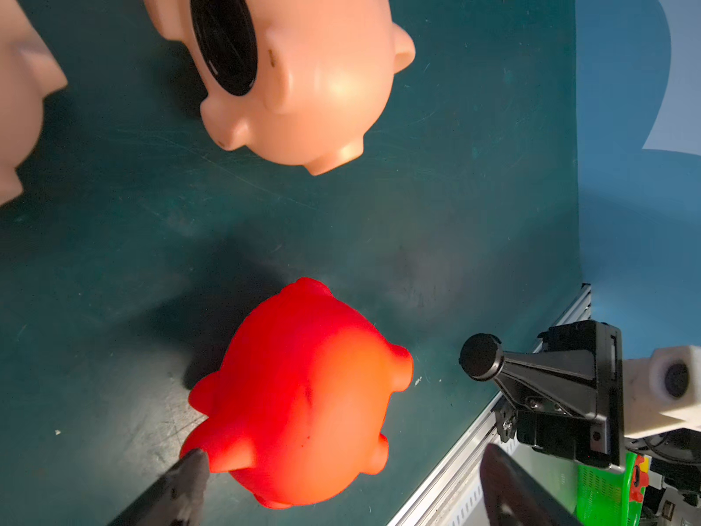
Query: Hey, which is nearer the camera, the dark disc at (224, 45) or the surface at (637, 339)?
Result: That's the dark disc at (224, 45).
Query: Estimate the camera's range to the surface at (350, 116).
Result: About 0.149 m.
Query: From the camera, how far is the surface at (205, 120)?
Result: 0.156 m.
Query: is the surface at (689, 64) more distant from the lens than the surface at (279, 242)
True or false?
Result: True.
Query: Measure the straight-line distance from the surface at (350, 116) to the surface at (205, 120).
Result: approx 0.077 m
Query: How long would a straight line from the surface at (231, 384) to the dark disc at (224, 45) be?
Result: Around 0.150 m, point to point.
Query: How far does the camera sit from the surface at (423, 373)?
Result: About 0.338 m from the camera.
